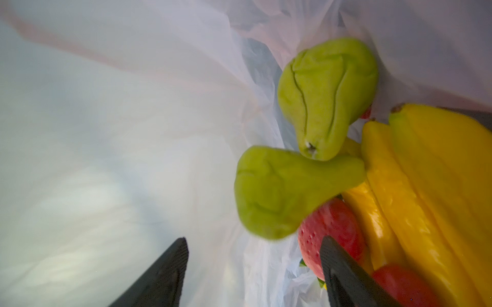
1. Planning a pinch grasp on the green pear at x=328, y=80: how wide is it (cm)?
5.6 centimetres
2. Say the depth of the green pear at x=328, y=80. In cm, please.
10.0 centimetres
